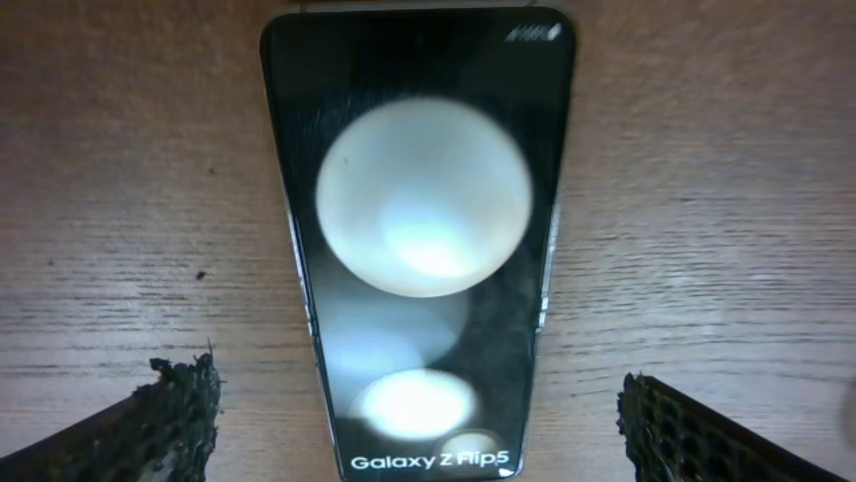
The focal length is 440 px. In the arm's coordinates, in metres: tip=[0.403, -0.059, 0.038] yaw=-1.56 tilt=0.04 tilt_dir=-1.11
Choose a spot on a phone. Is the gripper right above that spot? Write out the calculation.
Phone: pixel (408, 75)
Where the gripper would land: (421, 295)
Offset right in the image ≈ -0.003 m
Offset up in the image ≈ 0.062 m
Image right, in the arm's axes = (cos(yaw), sin(yaw)) = (cos(-1.56), sin(-1.56)) = (0.011, -1.000)
Image up, in the arm's axes = (-sin(yaw), cos(yaw)) = (1.000, 0.011)
Move = offset right × image right + offset up × image up = -0.003 × (0.011, -1.000) + 0.062 × (1.000, 0.011) = (0.062, 0.004) m
New position = tip + move = (0.403, -0.059) + (0.062, 0.004) = (0.465, -0.055) m
Distance to move = √(0.062² + 0.004²) = 0.062 m
Lined up (within 0.02 m)? 0.062 ≥ 0.02, so no
